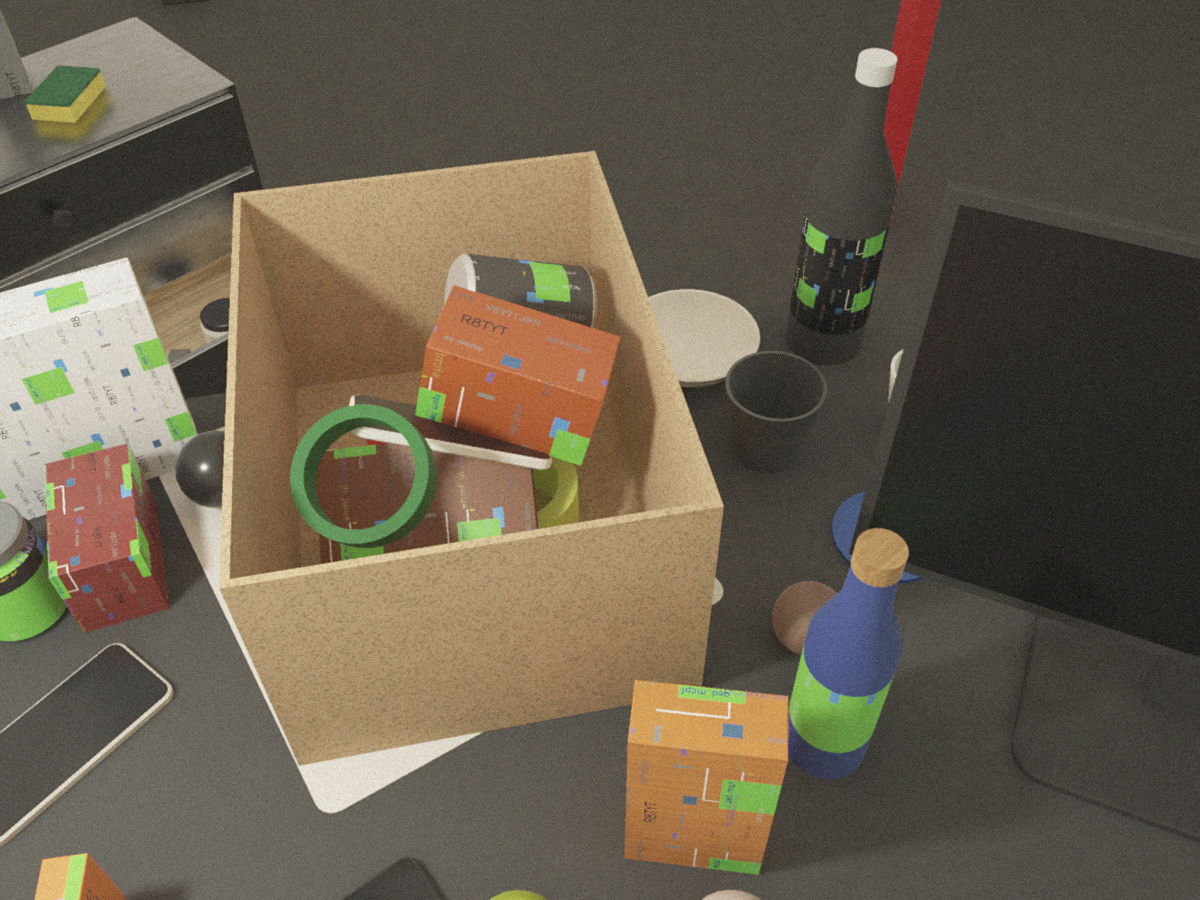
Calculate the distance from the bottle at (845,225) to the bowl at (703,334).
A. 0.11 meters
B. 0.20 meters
B. 0.20 meters
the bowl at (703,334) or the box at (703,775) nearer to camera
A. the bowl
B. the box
B. the box
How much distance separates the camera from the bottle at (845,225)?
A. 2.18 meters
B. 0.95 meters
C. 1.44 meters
B. 0.95 meters
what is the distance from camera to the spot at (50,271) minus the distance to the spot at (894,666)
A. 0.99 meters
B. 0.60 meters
A. 0.99 meters
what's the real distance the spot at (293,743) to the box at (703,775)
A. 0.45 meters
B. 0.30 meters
B. 0.30 meters
